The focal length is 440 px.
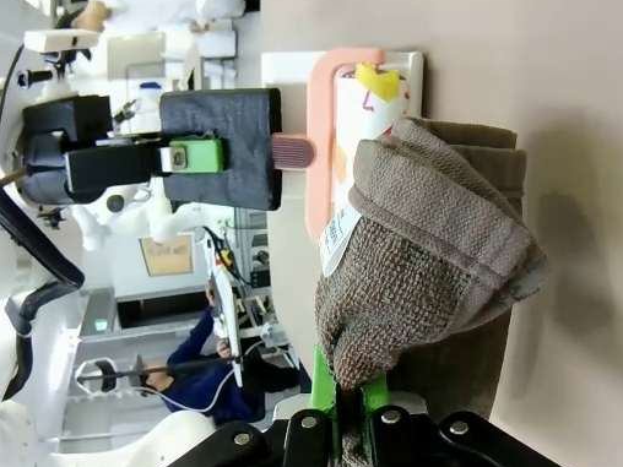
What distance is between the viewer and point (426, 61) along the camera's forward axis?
0.27m

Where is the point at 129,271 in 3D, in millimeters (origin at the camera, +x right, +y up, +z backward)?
(-2402, -496, -5565)

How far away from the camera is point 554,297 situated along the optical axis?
0.628 feet

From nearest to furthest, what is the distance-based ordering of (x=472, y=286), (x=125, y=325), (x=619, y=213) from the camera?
(x=472, y=286) → (x=619, y=213) → (x=125, y=325)

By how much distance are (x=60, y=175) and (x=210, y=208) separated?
170.1 centimetres

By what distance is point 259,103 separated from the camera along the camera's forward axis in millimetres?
290

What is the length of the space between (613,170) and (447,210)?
0.330ft

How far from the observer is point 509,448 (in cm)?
8.1

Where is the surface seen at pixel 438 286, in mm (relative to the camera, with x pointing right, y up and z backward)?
(32, -13, -110)

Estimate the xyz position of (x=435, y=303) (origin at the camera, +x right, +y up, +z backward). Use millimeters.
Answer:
(32, -18, -110)

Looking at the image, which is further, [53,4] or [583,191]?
[53,4]

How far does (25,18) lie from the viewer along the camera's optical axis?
3.74 meters

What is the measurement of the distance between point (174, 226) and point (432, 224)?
1937mm

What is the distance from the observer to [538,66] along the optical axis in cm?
18.2

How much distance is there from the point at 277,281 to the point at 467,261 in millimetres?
669

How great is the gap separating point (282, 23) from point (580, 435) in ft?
1.85

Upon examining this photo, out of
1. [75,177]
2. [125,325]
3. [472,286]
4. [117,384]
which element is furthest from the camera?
[125,325]

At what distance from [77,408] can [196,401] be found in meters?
2.27

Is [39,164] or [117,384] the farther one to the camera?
[117,384]

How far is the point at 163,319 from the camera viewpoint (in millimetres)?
5895

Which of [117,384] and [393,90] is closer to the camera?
[393,90]

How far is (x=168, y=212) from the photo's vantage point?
6.167 feet

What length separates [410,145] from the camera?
125 millimetres
